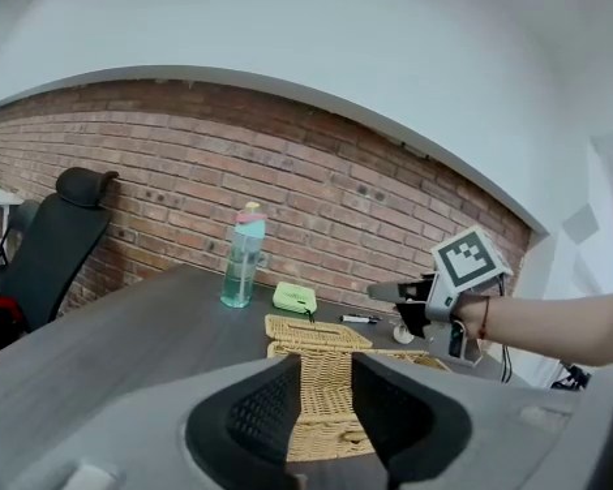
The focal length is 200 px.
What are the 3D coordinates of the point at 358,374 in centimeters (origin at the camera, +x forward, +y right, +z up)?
(9.6, 2.8, -7.4)

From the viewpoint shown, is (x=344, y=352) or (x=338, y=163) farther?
(x=338, y=163)

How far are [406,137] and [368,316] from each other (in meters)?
0.67

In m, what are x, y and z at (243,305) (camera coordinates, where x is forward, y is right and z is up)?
(0.528, -0.178, -0.166)

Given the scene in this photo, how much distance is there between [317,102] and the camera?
1.987 feet

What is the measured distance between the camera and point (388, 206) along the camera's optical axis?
0.72 m

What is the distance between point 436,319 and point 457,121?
790 millimetres

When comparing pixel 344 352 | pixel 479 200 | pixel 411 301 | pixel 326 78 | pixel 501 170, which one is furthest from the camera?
pixel 479 200

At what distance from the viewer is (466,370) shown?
395mm

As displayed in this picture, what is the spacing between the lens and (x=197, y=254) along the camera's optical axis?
71.6 centimetres

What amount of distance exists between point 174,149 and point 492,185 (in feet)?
4.28

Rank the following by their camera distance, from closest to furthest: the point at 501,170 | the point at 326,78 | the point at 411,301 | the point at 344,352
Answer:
the point at 411,301, the point at 344,352, the point at 326,78, the point at 501,170

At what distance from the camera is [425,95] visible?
544 millimetres

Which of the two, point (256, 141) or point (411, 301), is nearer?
point (411, 301)

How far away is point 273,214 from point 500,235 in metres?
1.14

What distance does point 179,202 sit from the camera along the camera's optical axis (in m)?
0.70

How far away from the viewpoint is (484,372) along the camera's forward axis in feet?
1.26

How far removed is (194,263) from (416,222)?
0.90 metres

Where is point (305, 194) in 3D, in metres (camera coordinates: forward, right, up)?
(0.711, -0.004, 0.183)

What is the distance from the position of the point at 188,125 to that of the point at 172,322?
0.71 m

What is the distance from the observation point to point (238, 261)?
1.647 ft

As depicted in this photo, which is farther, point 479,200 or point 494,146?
point 479,200

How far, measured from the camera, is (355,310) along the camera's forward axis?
28.44 inches
